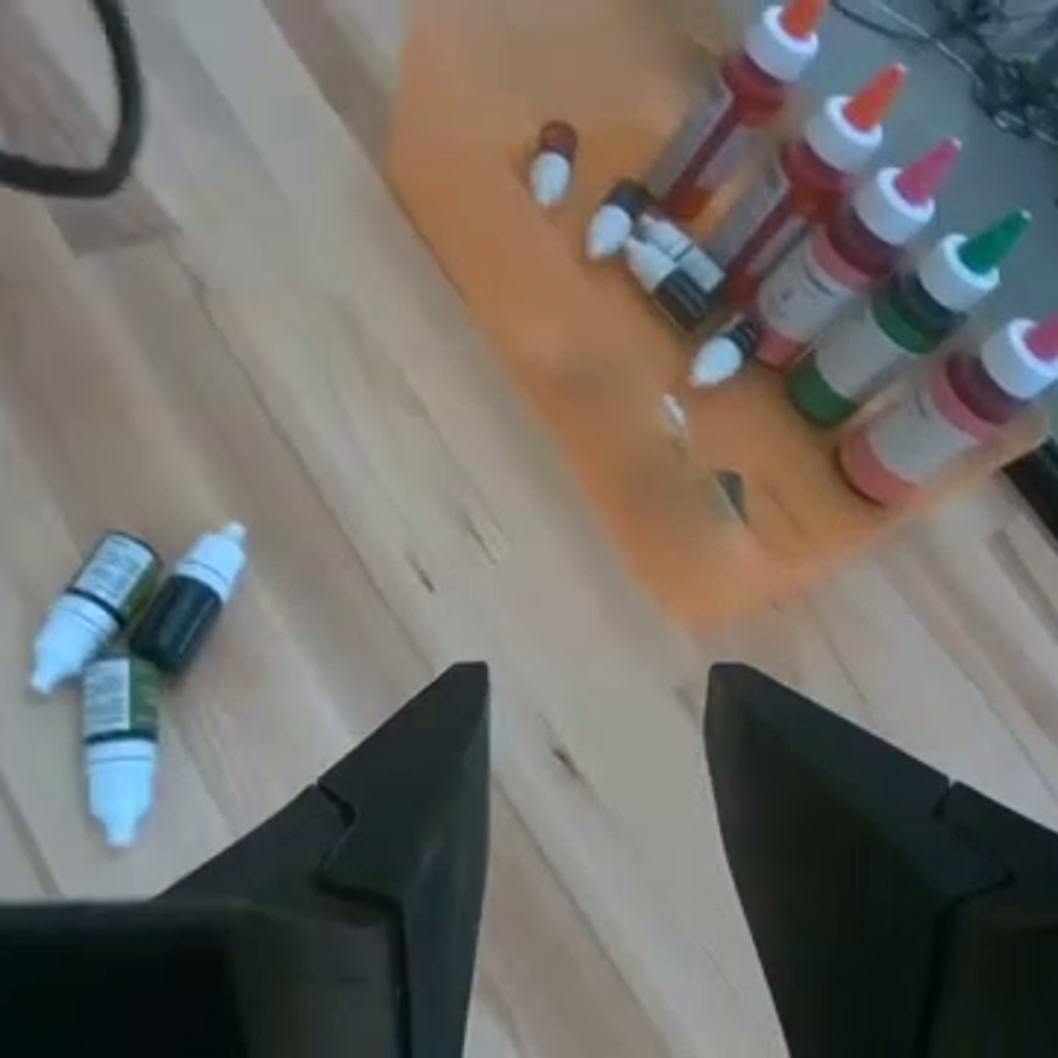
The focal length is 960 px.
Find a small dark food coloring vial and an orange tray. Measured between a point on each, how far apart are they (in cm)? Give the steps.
Small dark food coloring vial: at (189, 601), depth ≈ 27.3 cm
Orange tray: at (521, 63), depth ≈ 40.2 cm
Difference in the image plane ≈ 23.8 cm
Depth difference = 40.2 − 27.3 = 12.9 cm
Distance = √(difference in the image plane² + depth difference²) = √(23.8² + 12.9²) = 27.1 cm
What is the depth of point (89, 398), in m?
0.31
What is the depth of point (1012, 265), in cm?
223.6
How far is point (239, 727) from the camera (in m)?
0.28
